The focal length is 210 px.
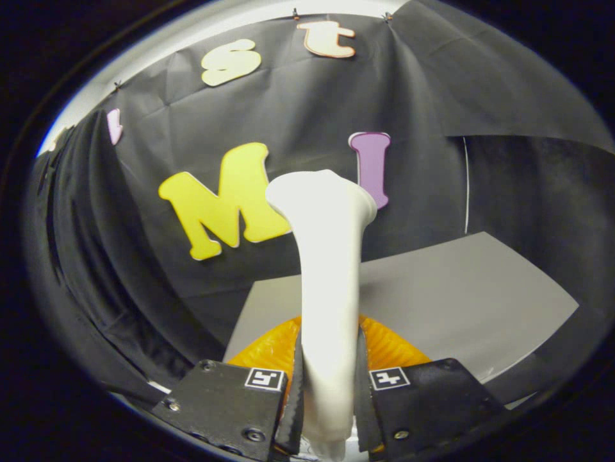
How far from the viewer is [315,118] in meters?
0.521

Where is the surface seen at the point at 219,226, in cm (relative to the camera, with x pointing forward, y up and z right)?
(58.3, 1.5, -26.6)

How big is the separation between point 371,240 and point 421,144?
1.386 feet

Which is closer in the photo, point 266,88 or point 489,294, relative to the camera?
point 489,294

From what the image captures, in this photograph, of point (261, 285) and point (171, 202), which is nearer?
point (261, 285)

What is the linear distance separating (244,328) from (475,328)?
0.344 m

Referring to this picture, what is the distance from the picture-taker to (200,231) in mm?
578

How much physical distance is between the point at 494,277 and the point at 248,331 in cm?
41.9

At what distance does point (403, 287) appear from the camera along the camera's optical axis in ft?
0.967

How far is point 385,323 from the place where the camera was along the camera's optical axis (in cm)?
23.7

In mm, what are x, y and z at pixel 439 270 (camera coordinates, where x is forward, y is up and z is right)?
(302, -79, 228)

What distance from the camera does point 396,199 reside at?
63.8cm

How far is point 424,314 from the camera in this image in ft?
0.745

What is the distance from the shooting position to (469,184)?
1.757ft

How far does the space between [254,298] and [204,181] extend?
0.401m

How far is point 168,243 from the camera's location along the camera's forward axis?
0.579 meters

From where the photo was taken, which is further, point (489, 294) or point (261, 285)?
point (261, 285)

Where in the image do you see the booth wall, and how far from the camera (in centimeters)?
(300,115), 51.4 centimeters
